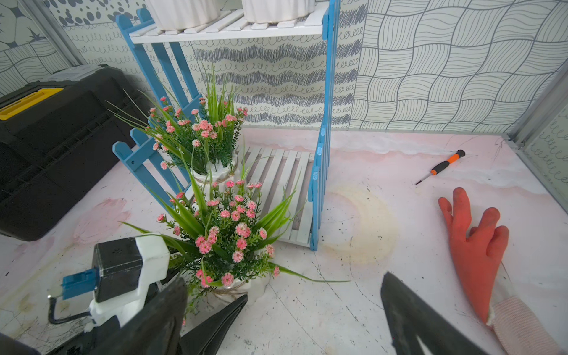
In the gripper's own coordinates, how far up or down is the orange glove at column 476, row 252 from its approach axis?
For the arm to point straight at the orange glove at column 476, row 252, its up/down shift in the end effector's frame is 5.1 inches down.
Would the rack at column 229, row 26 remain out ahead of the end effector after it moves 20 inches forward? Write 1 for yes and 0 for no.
0
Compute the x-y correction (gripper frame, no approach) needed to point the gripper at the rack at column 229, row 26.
In the gripper frame, pointing the fingers straight at the rack at column 229, row 26 calls for a shift of 2.5 inches left and 5.1 inches up.
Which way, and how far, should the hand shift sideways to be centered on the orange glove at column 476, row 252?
10.8 inches right to line up with the orange glove at column 476, row 252.
